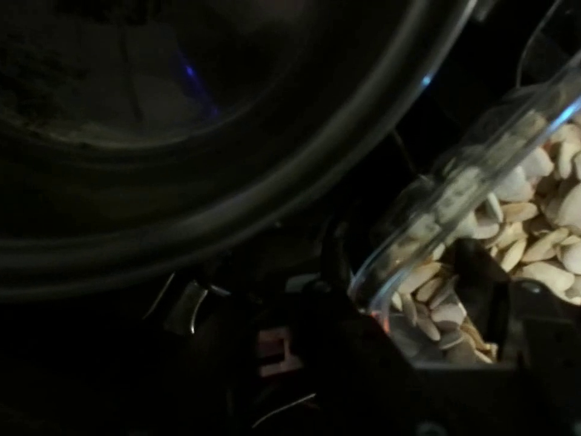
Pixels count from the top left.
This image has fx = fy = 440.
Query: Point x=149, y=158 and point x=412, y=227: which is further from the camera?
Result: Point x=149, y=158 is deeper.
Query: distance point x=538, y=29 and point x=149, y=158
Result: About 16.7 centimetres, straight-line.
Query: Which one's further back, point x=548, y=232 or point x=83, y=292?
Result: The more distant is point x=548, y=232.
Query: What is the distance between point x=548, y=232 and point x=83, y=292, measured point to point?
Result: 16.0 centimetres
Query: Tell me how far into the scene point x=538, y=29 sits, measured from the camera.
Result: Depth: 18.2 centimetres.
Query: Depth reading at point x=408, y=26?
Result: Point x=408, y=26 sits about 8.9 centimetres away.
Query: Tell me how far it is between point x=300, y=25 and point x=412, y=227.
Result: Around 8.2 centimetres, point to point.
